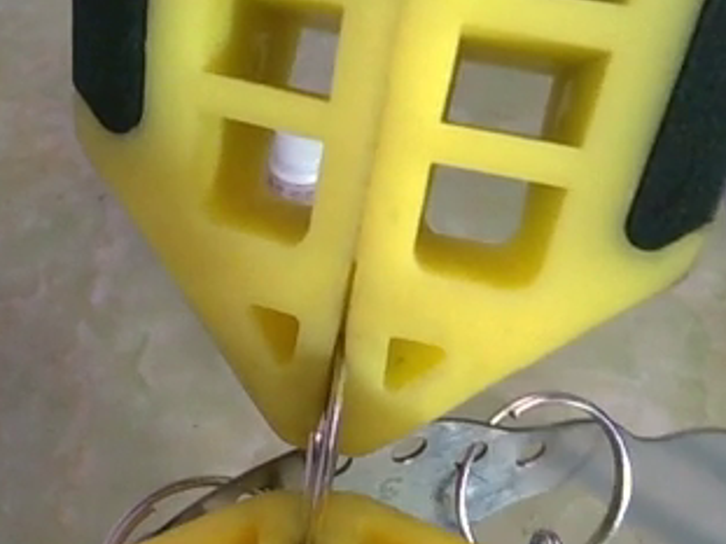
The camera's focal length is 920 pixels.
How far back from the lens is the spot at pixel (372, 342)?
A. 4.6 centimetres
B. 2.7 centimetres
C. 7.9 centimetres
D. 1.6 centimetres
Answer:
C.
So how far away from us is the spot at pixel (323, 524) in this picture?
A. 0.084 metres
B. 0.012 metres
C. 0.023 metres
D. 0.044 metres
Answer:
A.
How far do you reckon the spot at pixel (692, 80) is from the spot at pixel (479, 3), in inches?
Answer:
0.6 inches
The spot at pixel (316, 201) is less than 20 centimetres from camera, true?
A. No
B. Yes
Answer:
B.
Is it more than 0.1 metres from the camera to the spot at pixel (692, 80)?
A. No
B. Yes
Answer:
A.
